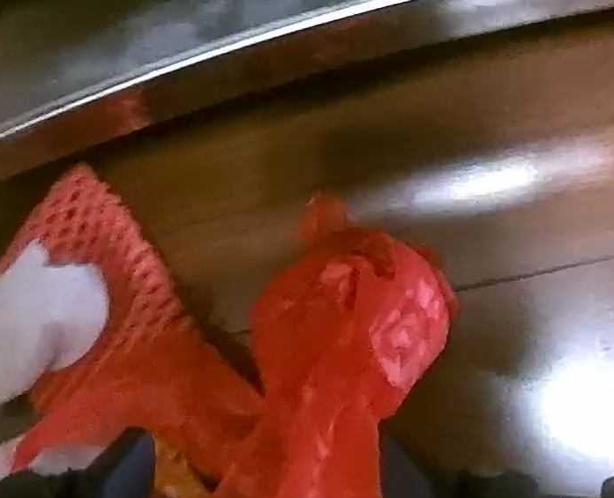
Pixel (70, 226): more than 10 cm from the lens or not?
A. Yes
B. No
A. Yes
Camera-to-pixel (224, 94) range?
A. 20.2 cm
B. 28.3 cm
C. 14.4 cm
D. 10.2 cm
A. 20.2 cm
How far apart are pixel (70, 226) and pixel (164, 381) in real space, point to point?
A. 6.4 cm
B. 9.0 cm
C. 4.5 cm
B. 9.0 cm
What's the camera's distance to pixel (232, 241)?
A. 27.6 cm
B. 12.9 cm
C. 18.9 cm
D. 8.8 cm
A. 27.6 cm
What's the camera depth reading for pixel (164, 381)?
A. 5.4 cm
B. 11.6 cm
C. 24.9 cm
C. 24.9 cm
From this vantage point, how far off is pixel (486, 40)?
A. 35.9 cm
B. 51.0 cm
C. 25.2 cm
C. 25.2 cm
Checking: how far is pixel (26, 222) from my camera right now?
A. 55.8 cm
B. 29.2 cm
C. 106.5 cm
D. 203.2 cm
B. 29.2 cm
